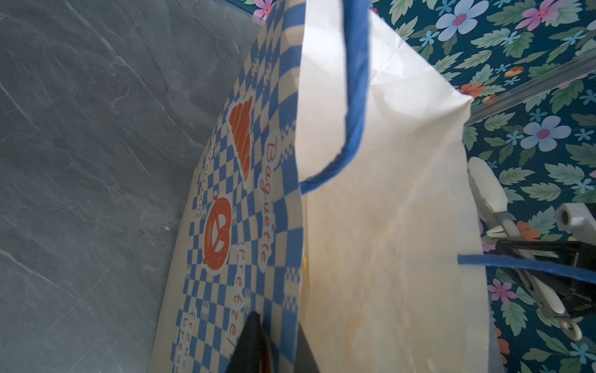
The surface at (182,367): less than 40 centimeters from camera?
yep
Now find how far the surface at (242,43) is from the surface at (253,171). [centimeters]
42.3 centimeters
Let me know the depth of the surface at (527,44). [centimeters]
60.0 centimeters
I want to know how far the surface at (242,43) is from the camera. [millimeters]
440 millimeters
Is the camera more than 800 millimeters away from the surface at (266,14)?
nope
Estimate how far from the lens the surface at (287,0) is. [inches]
3.8 inches
